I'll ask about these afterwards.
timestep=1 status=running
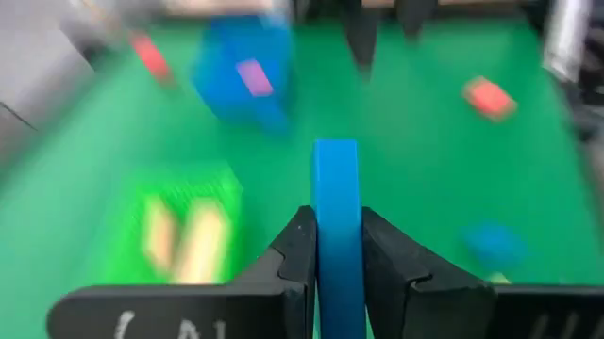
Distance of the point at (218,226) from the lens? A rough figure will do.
The depth is 31 cm.

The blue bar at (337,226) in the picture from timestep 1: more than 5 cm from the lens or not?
Yes

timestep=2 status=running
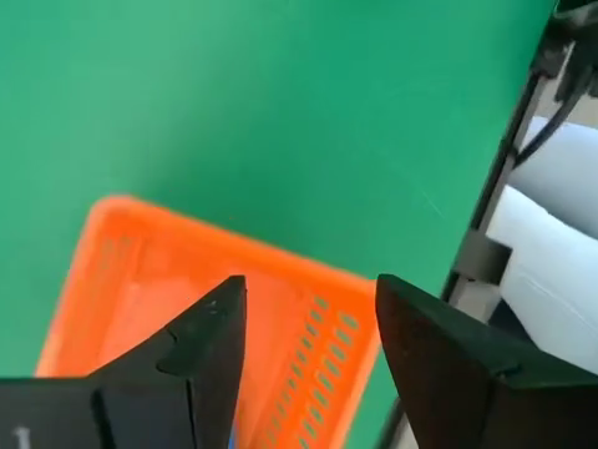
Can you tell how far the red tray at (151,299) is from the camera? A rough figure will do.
Maybe 19 cm.

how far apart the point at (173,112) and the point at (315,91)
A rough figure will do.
They're about 7 cm apart.

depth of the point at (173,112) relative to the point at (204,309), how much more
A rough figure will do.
Approximately 11 cm.

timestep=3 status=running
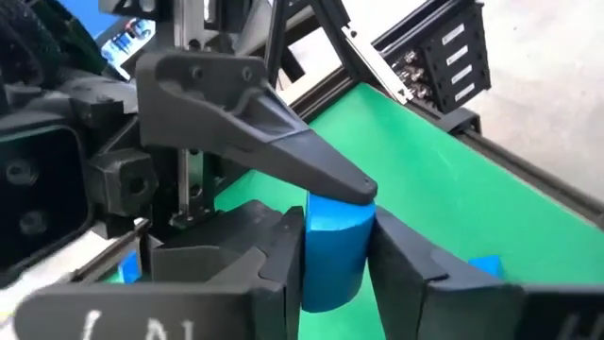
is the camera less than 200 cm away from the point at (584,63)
Yes

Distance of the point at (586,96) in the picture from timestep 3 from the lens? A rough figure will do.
Roughly 102 cm from the viewpoint.

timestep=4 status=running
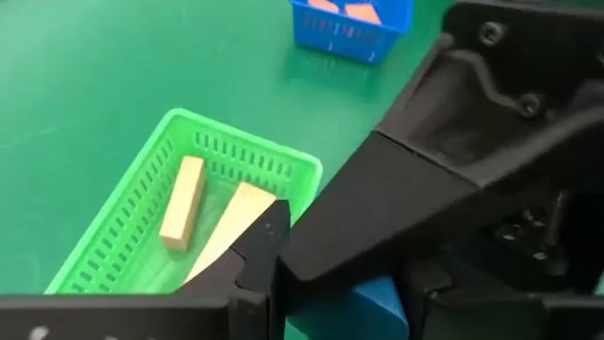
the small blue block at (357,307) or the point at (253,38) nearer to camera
It looks like the small blue block at (357,307) is nearer.

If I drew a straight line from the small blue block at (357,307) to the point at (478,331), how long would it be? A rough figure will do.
It's about 3 cm.

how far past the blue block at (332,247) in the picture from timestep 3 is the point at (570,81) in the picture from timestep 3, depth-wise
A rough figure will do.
Depth difference is 100 cm.

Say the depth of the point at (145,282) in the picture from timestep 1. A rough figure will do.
Its depth is about 30 cm.

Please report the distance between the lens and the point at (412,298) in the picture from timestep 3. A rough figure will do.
It's 7 cm away.

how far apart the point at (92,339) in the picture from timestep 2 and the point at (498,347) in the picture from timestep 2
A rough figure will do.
About 17 cm apart.

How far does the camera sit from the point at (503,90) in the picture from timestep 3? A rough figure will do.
It's 120 cm away.

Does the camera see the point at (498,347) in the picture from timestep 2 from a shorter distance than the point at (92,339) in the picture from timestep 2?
Yes

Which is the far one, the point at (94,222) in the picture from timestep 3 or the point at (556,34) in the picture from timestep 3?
the point at (556,34) in the picture from timestep 3

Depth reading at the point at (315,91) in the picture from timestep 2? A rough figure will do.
It's 21 cm away.

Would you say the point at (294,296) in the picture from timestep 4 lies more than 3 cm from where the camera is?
Yes

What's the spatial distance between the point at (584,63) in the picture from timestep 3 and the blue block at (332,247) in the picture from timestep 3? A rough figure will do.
~150 cm

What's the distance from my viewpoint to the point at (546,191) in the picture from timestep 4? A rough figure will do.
Looks like 8 cm.

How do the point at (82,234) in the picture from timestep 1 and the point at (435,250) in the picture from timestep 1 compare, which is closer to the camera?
The point at (435,250) in the picture from timestep 1, I think.

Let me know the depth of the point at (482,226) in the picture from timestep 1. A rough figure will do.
Maybe 29 cm.

